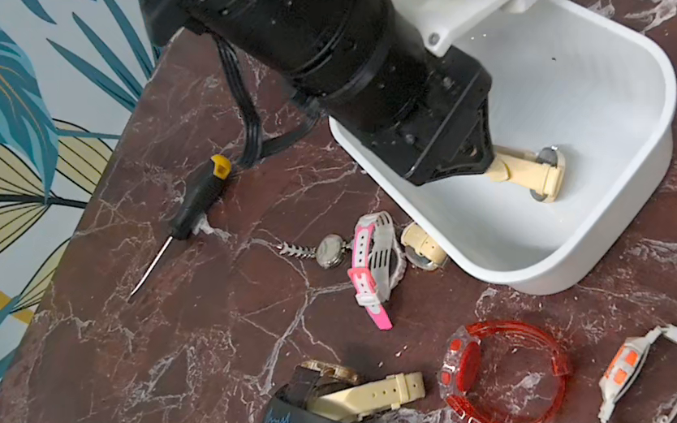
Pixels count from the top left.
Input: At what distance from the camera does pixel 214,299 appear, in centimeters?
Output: 54.1
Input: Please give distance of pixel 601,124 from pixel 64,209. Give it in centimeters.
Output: 70.7
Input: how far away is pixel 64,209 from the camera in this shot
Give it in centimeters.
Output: 83.0
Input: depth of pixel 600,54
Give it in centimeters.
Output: 33.0
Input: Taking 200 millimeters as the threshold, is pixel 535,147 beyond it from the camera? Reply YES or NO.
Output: YES
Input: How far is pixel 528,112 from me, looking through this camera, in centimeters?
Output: 39.1
